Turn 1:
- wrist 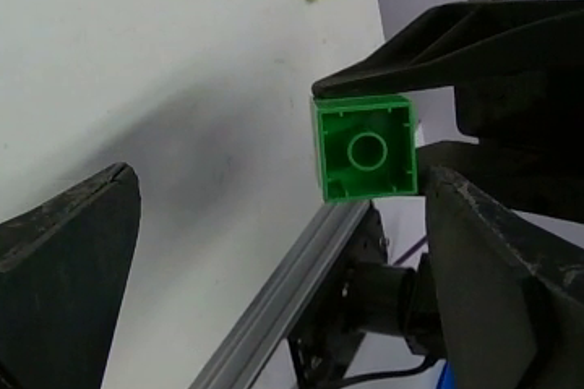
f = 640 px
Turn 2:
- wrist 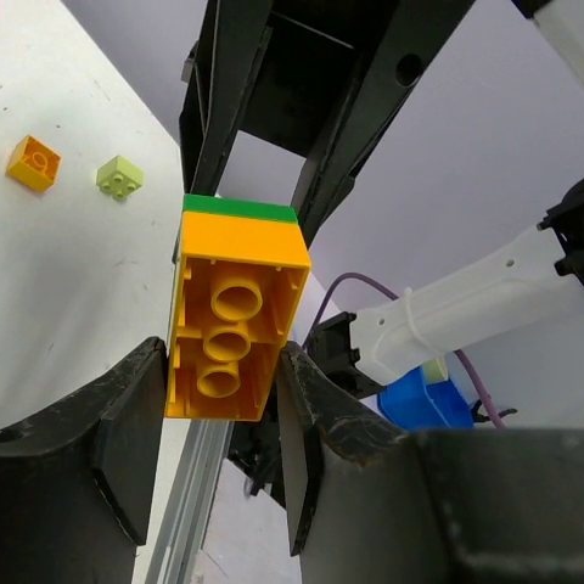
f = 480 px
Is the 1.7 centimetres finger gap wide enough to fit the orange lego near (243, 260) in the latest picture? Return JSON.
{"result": false}
